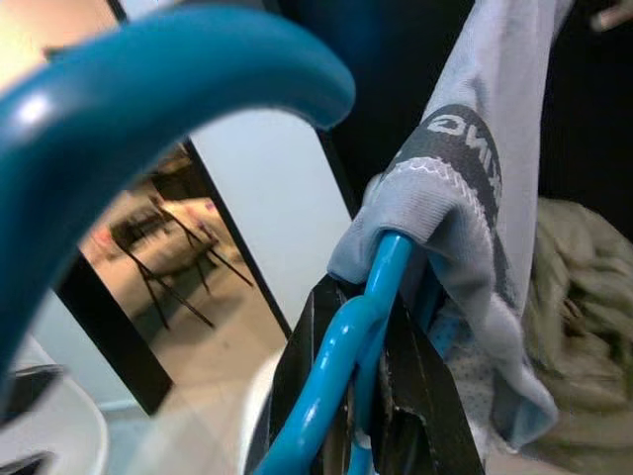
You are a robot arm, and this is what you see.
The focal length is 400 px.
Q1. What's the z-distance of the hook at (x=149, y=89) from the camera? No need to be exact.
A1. 7 centimetres

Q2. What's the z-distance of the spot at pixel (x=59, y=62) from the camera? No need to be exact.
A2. 7 centimetres

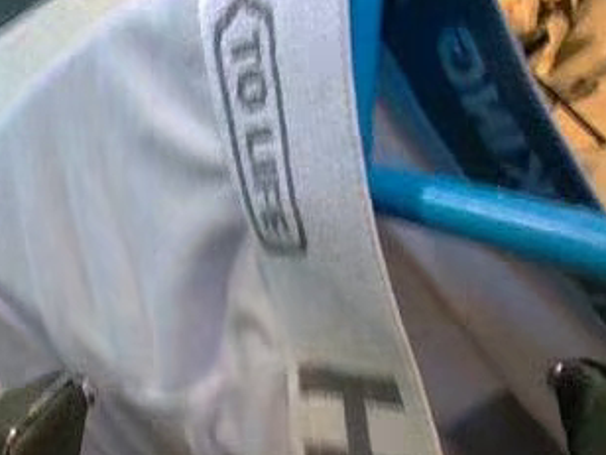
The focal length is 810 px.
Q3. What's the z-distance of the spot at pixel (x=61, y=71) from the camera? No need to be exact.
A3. 20 centimetres

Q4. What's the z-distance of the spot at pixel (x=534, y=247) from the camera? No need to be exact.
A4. 10 centimetres

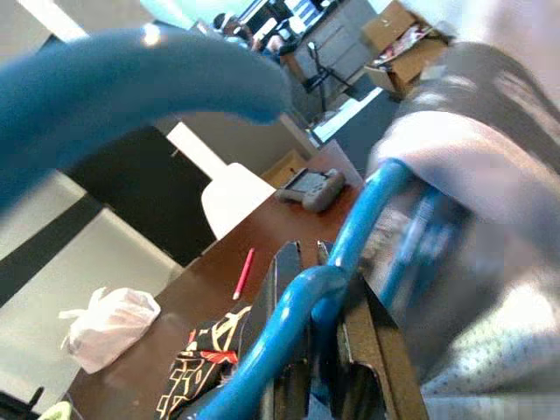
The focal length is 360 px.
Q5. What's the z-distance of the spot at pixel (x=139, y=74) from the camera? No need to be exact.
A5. 7 centimetres

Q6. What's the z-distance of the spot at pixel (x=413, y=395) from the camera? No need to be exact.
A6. 6 centimetres

